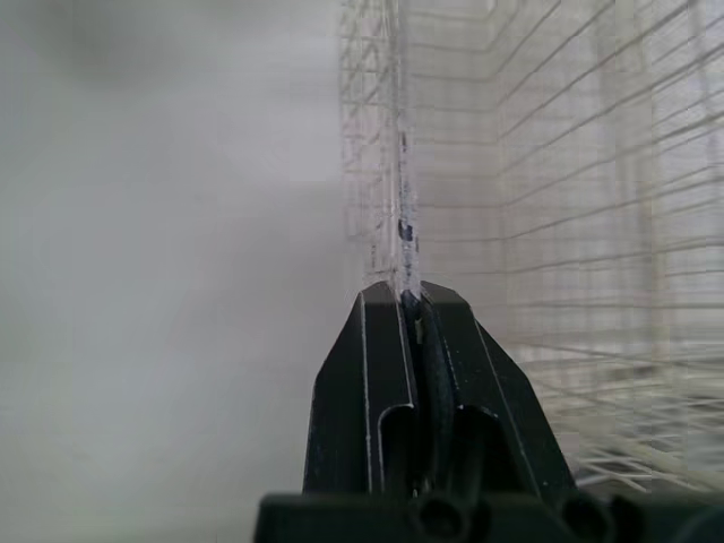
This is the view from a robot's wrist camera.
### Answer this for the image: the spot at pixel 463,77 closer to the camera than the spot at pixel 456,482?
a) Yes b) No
b

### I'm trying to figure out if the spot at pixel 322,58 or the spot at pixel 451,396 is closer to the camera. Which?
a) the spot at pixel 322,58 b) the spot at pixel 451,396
b

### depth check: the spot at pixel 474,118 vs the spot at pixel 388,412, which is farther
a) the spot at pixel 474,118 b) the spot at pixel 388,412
a

